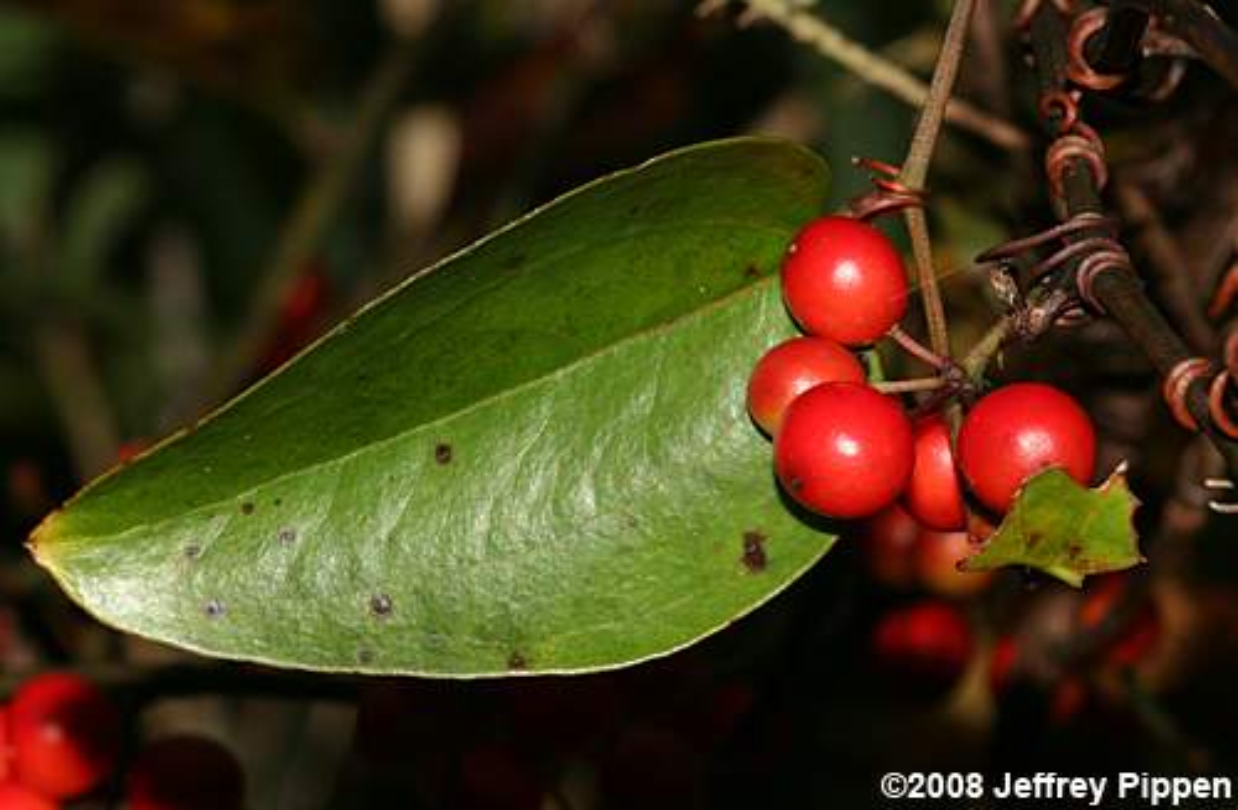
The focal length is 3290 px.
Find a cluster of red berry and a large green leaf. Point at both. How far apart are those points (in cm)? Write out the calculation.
Cluster of red berry: at (872, 424), depth ≈ 21.5 cm
Large green leaf: at (486, 452), depth ≈ 22.8 cm
Gap in the image plane ≈ 2.6 cm
Depth gap = 22.8 - 21.5 = 1.3 cm
Distance = √(gap in the image plane² + depth gap²) = √(2.6² + 1.3²) = 2.9 cm
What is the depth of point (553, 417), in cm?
22.9
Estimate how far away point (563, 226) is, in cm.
22.4
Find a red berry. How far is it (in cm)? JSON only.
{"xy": [843, 449], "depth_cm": 21.3}
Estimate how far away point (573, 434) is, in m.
0.23
